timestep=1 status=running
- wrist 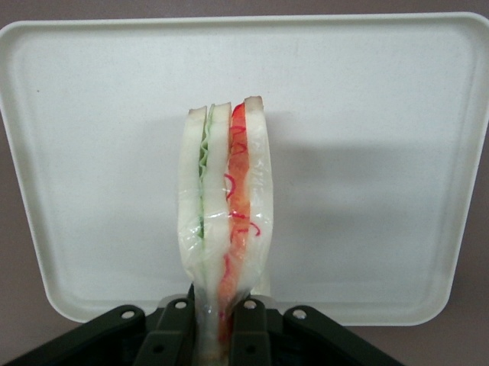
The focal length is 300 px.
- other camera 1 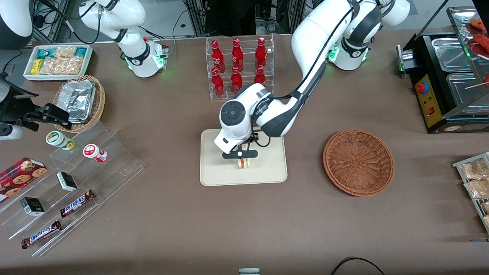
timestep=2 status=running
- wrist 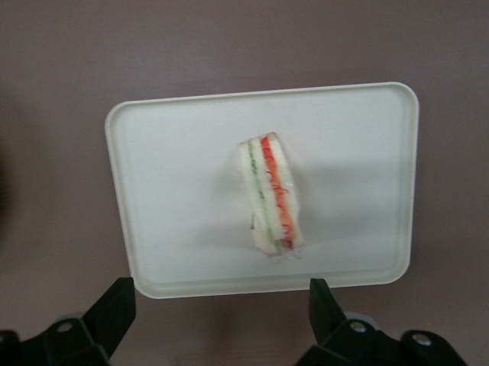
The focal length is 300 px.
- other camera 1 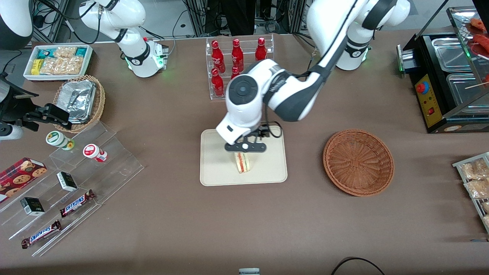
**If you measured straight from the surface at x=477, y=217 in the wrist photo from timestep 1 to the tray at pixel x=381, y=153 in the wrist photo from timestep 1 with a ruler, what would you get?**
In the real scene, the surface at x=477, y=217 in the wrist photo from timestep 1 and the tray at pixel x=381, y=153 in the wrist photo from timestep 1 are separated by 105 millimetres, point to point.

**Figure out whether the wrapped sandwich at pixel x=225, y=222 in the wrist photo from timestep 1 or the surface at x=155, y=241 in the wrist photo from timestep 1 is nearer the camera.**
In the comparison between the surface at x=155, y=241 in the wrist photo from timestep 1 and the wrapped sandwich at pixel x=225, y=222 in the wrist photo from timestep 1, the closer to the camera is the wrapped sandwich at pixel x=225, y=222 in the wrist photo from timestep 1.

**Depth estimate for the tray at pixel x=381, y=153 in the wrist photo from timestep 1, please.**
The camera's distance to the tray at pixel x=381, y=153 in the wrist photo from timestep 1 comes out to 244 millimetres.

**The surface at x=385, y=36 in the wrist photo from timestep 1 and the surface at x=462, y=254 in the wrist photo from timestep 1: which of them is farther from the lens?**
Between the surface at x=462, y=254 in the wrist photo from timestep 1 and the surface at x=385, y=36 in the wrist photo from timestep 1, the one that lies farther from the camera is the surface at x=462, y=254 in the wrist photo from timestep 1.

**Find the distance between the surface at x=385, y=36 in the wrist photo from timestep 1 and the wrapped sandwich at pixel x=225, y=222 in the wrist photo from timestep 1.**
The estimated distance from the wrapped sandwich at pixel x=225, y=222 in the wrist photo from timestep 1 to the surface at x=385, y=36 in the wrist photo from timestep 1 is 189 millimetres.

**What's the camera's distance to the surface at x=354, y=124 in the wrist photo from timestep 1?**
The surface at x=354, y=124 in the wrist photo from timestep 1 is at a depth of 238 millimetres.

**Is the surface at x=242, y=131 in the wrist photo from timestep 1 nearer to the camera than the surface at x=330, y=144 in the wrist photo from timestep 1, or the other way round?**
Depth-wise, of the surface at x=330, y=144 in the wrist photo from timestep 1 and the surface at x=242, y=131 in the wrist photo from timestep 1, the nearer is the surface at x=242, y=131 in the wrist photo from timestep 1.

